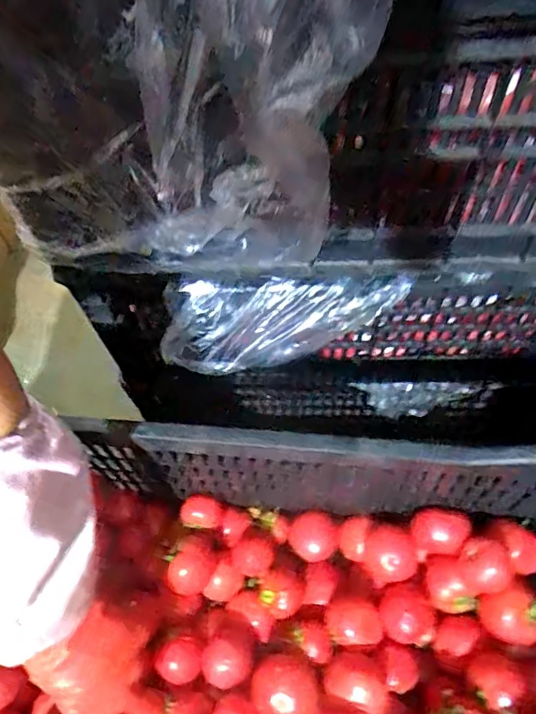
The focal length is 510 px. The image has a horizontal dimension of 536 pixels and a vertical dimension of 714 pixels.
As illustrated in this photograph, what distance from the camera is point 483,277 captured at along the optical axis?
498mm

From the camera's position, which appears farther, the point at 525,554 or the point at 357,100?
the point at 525,554

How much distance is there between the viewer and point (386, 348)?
0.640 metres

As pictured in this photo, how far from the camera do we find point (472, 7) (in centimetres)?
30.3

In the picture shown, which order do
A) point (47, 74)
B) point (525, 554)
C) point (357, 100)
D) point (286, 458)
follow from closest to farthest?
point (47, 74) < point (357, 100) < point (286, 458) < point (525, 554)

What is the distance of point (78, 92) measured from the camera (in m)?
0.304

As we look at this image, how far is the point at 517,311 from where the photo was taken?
1.853 feet

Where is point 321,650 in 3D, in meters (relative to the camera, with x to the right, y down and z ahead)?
(0.047, 0.265, 0.466)

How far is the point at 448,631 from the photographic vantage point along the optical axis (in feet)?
1.571

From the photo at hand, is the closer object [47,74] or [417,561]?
[47,74]

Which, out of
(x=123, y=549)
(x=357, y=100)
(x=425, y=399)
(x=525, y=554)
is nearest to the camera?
(x=357, y=100)

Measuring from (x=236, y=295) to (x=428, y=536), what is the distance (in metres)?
0.302

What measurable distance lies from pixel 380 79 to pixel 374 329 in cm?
29.7

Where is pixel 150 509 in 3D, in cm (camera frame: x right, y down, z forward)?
(-13.2, 16.9, 56.5)

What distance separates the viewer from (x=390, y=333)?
2.003 ft

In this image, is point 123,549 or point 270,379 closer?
point 123,549

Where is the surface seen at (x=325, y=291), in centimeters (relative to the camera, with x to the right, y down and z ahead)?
(5.6, -6.6, 51.0)

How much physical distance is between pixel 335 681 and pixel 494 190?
433 mm

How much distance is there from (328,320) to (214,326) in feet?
0.391

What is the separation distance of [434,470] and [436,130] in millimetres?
265

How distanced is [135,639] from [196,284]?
0.327 m

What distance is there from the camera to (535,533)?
0.490m

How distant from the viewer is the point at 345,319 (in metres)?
0.529
